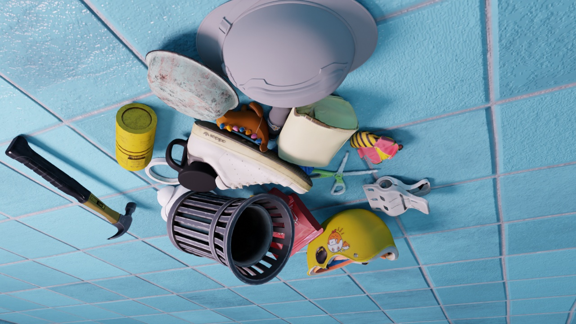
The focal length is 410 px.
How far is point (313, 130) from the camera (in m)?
0.677
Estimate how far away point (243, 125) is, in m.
0.683
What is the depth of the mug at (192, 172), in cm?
81.5
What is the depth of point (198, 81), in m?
0.626
